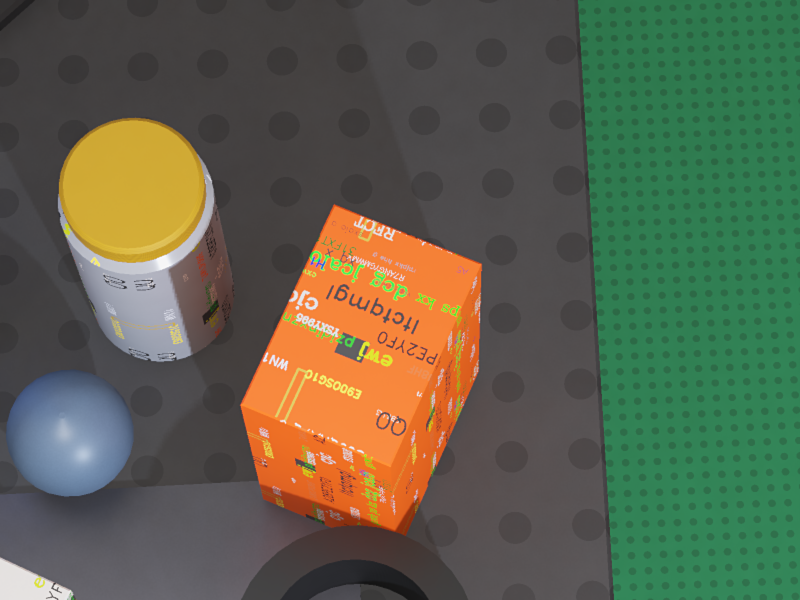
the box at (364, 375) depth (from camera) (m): 1.20
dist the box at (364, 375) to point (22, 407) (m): 0.19
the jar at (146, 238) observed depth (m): 1.23
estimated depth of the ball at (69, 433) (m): 1.30
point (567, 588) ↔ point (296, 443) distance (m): 0.18
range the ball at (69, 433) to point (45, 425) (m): 0.01
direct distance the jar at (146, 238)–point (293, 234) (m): 0.17
